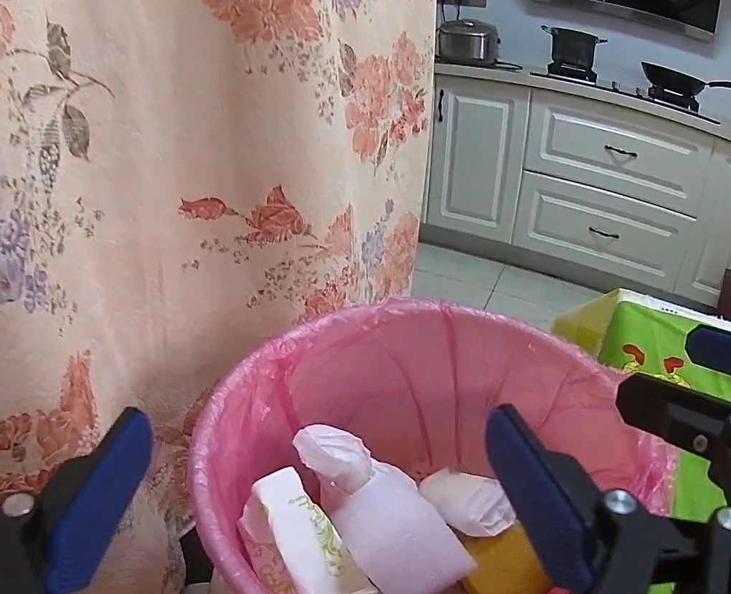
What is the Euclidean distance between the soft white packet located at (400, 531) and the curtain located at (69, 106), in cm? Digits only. 28.7
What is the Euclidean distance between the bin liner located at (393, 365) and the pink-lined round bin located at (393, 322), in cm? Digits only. 3.5
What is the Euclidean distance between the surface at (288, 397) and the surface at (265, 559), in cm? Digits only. 11.1
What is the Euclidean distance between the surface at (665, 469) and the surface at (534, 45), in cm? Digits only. 212.3
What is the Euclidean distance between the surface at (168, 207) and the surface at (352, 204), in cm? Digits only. 16.3
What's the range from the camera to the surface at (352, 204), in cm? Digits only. 37.1
